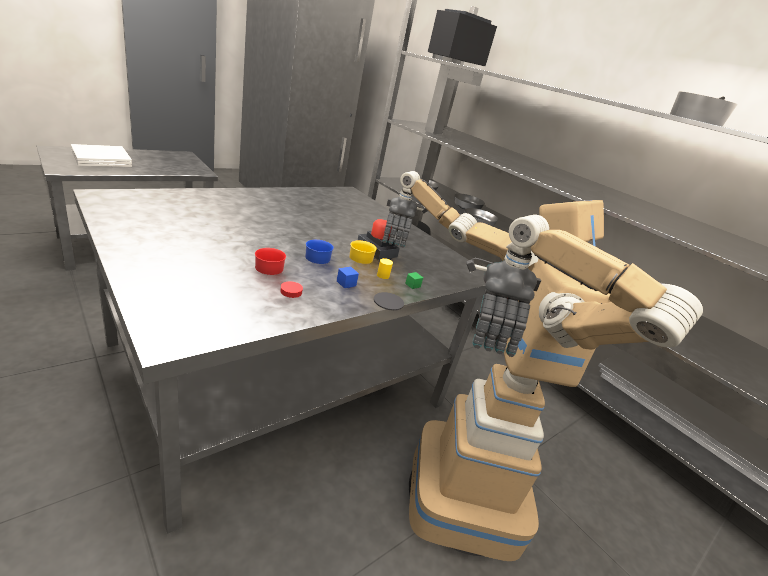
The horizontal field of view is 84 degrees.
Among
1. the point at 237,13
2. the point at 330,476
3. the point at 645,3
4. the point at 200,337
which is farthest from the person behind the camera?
the point at 237,13

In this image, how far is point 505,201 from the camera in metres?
3.737

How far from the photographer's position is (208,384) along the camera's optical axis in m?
1.753

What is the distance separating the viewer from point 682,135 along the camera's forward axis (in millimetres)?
2669

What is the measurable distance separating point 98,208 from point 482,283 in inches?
68.13

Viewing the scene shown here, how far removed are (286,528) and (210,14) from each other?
15.809 ft

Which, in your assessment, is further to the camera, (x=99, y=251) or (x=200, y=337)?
(x=99, y=251)

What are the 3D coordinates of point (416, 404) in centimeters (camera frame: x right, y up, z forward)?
(18.7, -67.0, 244.0)

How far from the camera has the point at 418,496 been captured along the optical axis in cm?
173.0

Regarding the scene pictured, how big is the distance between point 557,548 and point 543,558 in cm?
9.7

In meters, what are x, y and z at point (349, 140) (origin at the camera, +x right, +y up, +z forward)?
(-0.361, 1.545, 4.445)

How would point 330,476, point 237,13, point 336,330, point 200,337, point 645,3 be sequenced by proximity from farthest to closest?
1. point 237,13
2. point 645,3
3. point 330,476
4. point 336,330
5. point 200,337

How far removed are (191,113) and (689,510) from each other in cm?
544.4

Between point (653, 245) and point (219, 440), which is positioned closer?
point (219, 440)

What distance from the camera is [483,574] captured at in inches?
66.58

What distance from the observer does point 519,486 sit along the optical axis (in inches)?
64.77

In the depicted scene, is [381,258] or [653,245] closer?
[381,258]

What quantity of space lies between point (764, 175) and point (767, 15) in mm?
846

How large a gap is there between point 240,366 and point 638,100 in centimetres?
297.8

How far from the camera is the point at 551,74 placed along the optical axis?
3249mm

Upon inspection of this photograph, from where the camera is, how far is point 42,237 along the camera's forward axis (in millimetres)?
3118

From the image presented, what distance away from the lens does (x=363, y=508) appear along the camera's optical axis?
5.986 feet

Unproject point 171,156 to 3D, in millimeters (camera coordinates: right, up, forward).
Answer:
(-1631, 1010, 3259)
